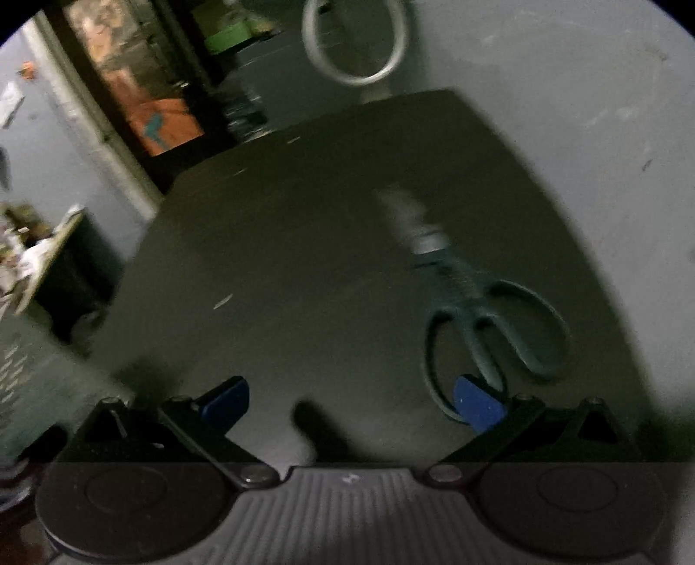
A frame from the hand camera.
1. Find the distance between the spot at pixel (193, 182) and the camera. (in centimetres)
43.3
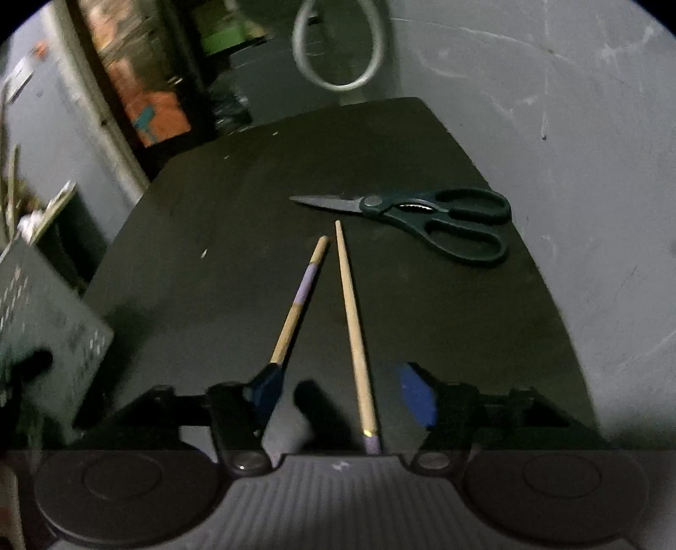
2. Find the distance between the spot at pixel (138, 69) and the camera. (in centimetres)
104.7
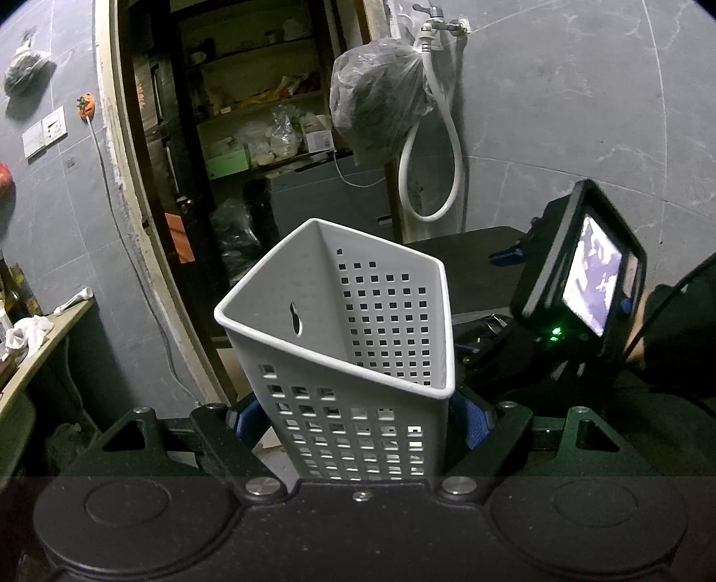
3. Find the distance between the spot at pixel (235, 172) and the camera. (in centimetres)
170.6
